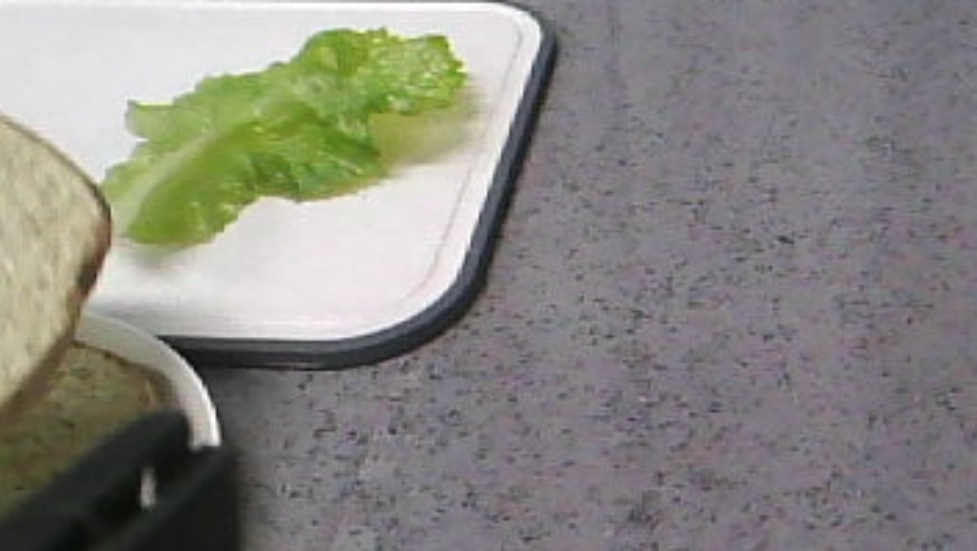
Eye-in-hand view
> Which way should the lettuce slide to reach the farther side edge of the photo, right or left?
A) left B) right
B) right
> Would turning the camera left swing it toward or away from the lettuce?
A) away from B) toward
B) toward
